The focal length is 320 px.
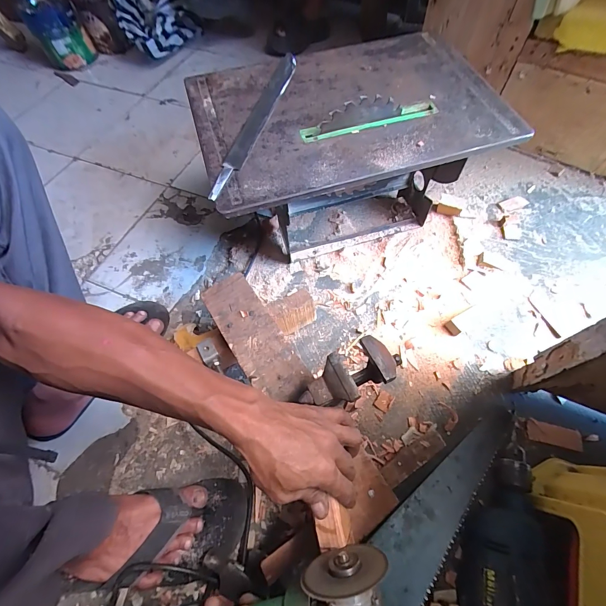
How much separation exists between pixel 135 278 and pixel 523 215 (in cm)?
85.4

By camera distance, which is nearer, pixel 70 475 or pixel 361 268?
pixel 70 475

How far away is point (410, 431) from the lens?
1.680ft

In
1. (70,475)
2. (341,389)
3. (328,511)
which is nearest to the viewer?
(328,511)

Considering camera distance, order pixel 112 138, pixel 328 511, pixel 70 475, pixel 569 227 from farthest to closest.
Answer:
pixel 112 138 > pixel 569 227 > pixel 70 475 > pixel 328 511

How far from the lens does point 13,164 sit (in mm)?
344

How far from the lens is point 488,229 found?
69.9cm

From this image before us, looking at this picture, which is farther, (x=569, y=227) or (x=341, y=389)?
(x=569, y=227)

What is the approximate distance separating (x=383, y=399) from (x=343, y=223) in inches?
15.65

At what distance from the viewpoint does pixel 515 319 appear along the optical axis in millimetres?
594

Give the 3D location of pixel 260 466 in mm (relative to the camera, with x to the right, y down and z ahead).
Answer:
(-39, 151, 300)

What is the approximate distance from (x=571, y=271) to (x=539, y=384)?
0.310 meters

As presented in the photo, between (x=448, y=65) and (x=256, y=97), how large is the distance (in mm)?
357

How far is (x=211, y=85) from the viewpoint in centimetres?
55.4

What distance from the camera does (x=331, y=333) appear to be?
607 millimetres

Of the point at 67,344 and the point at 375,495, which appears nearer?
the point at 67,344

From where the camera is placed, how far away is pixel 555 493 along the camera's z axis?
0.413 metres

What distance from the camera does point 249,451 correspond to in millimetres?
300

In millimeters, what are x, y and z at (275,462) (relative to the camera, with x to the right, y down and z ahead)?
(-25, 146, 294)

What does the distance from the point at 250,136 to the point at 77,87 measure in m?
0.885

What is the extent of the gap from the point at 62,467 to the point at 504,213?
98.0 cm

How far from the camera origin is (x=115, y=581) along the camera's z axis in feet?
1.383

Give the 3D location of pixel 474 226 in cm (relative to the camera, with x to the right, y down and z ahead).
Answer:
(38.3, -17.1, 70.0)
